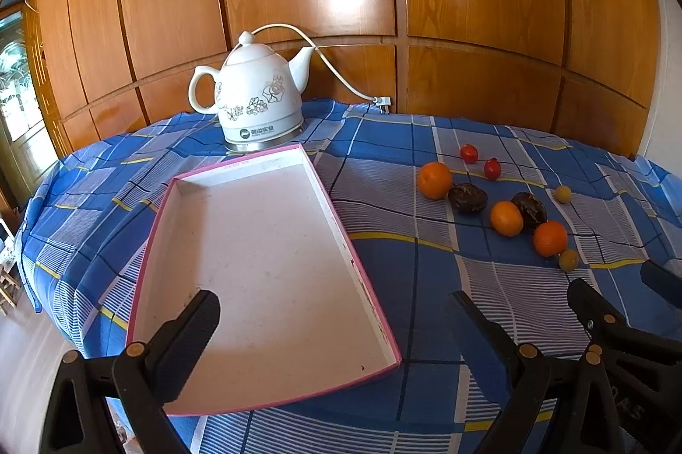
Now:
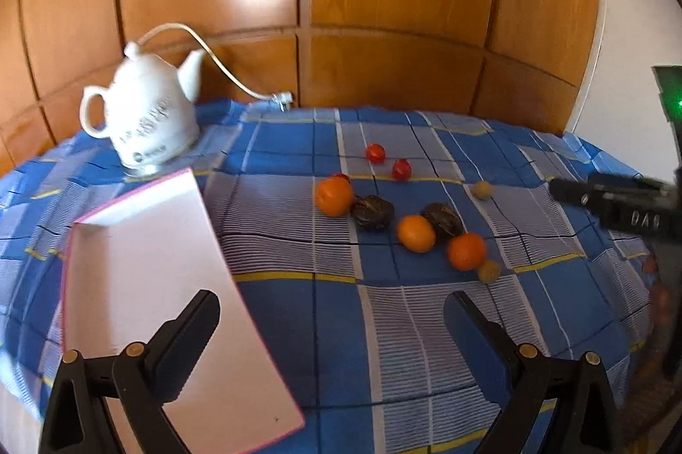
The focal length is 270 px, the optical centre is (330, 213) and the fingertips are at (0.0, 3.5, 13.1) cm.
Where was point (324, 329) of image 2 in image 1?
[424, 286]
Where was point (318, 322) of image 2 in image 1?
[419, 279]
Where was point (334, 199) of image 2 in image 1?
[436, 180]
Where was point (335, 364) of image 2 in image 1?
[429, 320]
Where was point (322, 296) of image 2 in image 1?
[423, 259]
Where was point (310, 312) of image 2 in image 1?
[412, 271]
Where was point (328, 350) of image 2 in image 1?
[424, 307]
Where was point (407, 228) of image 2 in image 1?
[499, 211]
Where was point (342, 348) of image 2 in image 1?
[438, 306]
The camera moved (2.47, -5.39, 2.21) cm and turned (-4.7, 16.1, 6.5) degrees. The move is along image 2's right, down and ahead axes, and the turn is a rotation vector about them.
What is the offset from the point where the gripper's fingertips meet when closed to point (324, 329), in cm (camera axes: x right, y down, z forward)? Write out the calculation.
Same point in image 1: (424, 286)
Lens distortion: small
Without the rotation = (424, 286) rotated by (4.7, -16.1, -6.5) degrees = (350, 253)
Disparity in y = 253 - 329 = -76 px
Pixels from centre = 253 - 213 = 40 px
Depth = (focal length * move down - pixels from centre * move ahead) / disparity = (270 * (-5.39) - 40 * 2.21) / (-76) = (-1455.3 - 88.4) / (-76) = -1543.7 / (-76) = 20.3 cm
Right of the camera: about -0.5 cm
Down from the camera: about 9.4 cm
Offset = (right, down, depth) - fingertips = (-0.5, 9.4, 20.3) - (0.0, 3.5, 13.1) = (-0.5, 5.9, 7.2) cm
Would the fingertips close on that exact spot? no
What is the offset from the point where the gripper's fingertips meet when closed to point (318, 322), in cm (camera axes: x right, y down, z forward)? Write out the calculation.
Same point in image 1: (419, 279)
Lens distortion: small
Without the rotation = (419, 279) rotated by (4.7, -16.1, -6.5) degrees = (345, 247)
Disparity in y = 247 - 322 = -75 px
Pixels from centre = 247 - 213 = 34 px
Depth = (focal length * move down - pixels from centre * move ahead) / disparity = (270 * (-5.39) - 34 * 2.21) / (-75) = (-1455.3 - 75.14) / (-75) = -1530.44 / (-75) = 20.4 cm
Right of the camera: about -1.0 cm
Down from the camera: about 8.8 cm
Offset = (right, down, depth) - fingertips = (-1.0, 8.8, 20.4) - (0.0, 3.5, 13.1) = (-1.0, 5.3, 7.3) cm
Would the fingertips close on that exact spot? no
